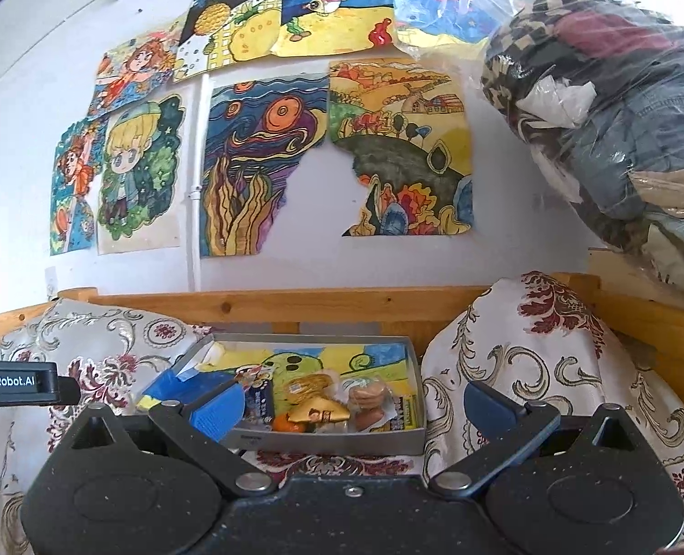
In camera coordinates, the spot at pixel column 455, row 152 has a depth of 57.6 cm.
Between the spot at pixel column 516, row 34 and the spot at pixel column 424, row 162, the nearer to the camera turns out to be the spot at pixel column 516, row 34.
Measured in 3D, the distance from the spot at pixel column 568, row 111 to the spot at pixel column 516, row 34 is 11.9 cm.
